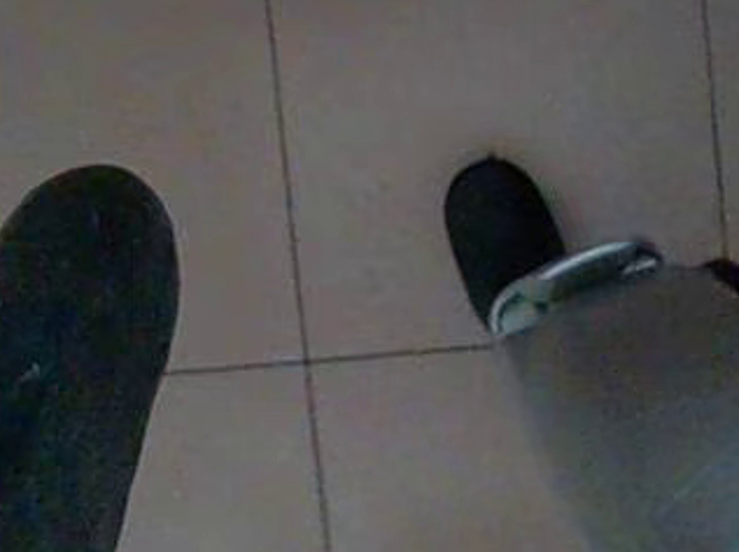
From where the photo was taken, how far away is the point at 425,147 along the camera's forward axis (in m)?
0.632

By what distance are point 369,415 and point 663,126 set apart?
0.282m

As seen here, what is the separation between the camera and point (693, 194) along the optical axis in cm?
61.3

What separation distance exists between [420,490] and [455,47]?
12.08 inches

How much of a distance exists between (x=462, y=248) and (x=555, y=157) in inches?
3.44

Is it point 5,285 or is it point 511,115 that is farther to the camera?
point 511,115

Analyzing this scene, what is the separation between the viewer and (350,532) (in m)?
0.678

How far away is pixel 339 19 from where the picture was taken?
0.625m

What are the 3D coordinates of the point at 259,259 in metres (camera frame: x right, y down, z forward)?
(-0.075, -0.012, 0.658)

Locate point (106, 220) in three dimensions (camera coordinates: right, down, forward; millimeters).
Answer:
(-24, -5, 89)

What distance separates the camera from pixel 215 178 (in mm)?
654

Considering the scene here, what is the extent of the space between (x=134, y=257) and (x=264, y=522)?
0.623 metres

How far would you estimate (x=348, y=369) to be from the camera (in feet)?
2.176

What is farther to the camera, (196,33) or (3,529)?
(196,33)

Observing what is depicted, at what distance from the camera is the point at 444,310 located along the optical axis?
2.131ft

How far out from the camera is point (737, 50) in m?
0.596

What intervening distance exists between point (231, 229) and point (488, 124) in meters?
0.191

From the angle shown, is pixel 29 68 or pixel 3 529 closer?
pixel 3 529

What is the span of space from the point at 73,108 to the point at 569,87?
0.341 metres

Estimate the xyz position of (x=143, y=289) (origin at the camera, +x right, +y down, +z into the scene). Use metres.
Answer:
(-0.021, 0.001, 0.091)

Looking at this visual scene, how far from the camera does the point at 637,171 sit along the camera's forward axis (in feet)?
2.020
